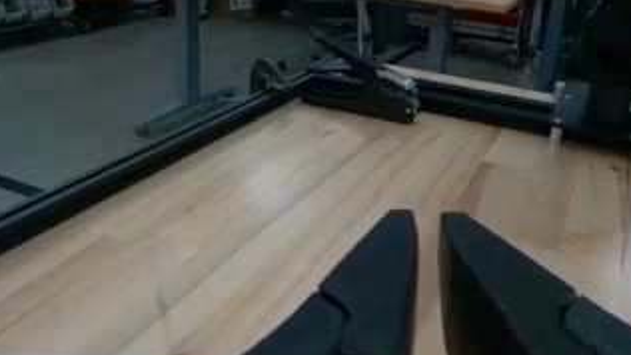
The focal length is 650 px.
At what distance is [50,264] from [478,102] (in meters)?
0.52

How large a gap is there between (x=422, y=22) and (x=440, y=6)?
50.62 inches

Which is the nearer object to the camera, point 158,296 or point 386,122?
point 158,296

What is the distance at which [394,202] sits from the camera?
0.55 metres

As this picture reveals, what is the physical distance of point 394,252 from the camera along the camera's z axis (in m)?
0.09

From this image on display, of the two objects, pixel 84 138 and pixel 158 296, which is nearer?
pixel 158 296

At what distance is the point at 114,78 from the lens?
3544 millimetres

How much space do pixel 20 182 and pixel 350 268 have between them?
2.54 metres

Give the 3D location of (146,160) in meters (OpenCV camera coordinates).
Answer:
(-0.143, -0.015, 0.573)

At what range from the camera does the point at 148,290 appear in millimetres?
423

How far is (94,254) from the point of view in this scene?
456 millimetres

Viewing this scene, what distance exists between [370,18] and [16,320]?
10.109ft

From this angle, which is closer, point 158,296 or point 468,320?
point 468,320

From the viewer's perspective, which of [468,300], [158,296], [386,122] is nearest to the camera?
[468,300]

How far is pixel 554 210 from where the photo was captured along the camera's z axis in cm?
55.1

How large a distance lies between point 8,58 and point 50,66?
270 mm

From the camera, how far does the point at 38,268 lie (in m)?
0.44

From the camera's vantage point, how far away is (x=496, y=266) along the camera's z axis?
8.2 cm

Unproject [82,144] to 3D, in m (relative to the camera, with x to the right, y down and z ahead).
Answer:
(-0.945, -0.140, 2.747)

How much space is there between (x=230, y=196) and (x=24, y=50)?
150.20 inches

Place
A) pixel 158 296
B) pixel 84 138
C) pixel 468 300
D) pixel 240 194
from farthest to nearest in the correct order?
pixel 84 138 > pixel 240 194 > pixel 158 296 > pixel 468 300

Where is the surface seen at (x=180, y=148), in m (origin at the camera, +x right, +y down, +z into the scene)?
(-0.122, -0.028, 0.611)

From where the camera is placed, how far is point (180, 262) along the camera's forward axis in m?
0.45
